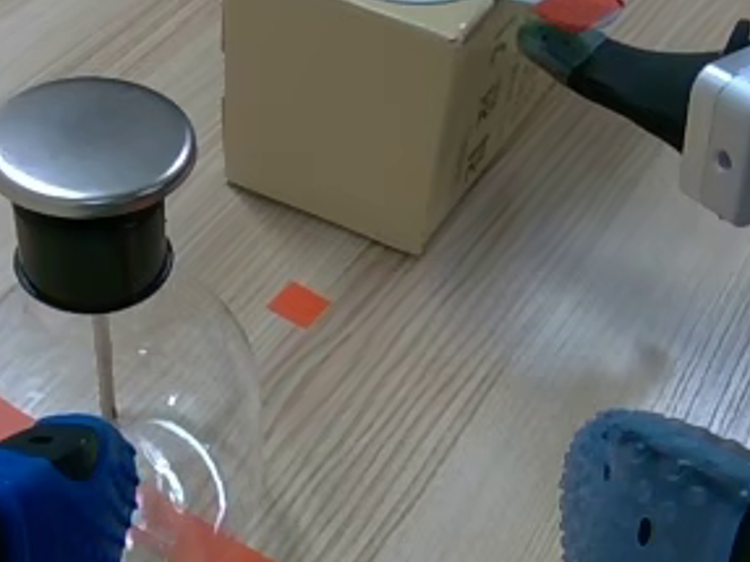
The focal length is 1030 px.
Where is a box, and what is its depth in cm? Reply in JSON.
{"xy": [372, 108], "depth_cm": 39.1}
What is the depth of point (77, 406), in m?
0.275
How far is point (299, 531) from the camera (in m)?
0.350
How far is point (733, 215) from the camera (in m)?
0.304
